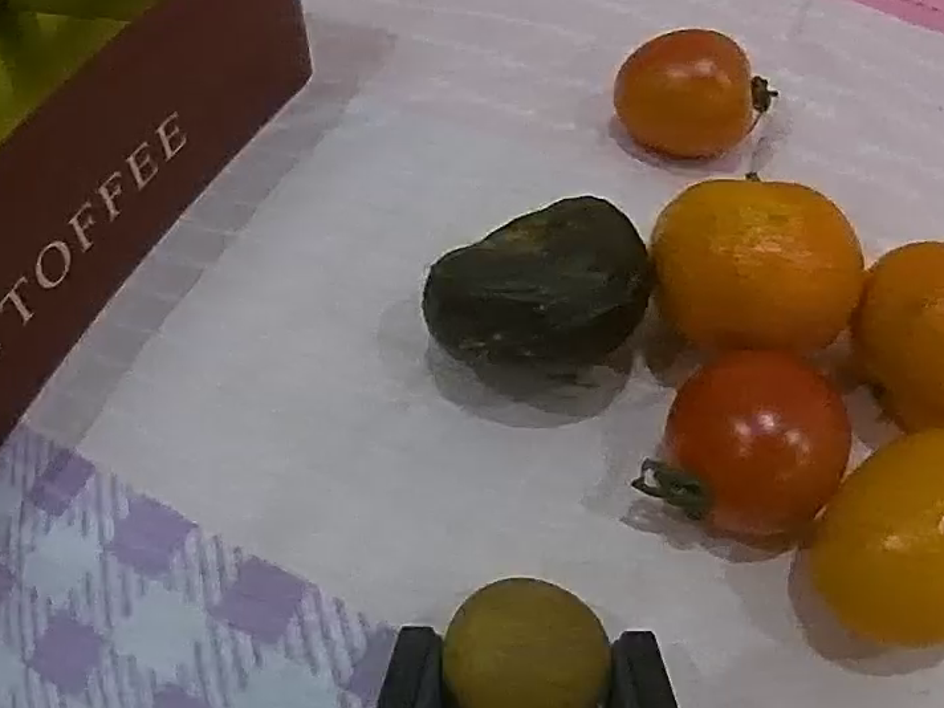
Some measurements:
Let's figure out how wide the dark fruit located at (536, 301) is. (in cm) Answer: 3.9
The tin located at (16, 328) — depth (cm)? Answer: 14.2
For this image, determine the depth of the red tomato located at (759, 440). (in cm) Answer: 12.4
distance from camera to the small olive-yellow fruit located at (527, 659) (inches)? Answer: 4.3
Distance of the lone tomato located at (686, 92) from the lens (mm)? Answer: 172
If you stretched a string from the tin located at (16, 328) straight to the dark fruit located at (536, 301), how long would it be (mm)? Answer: 104
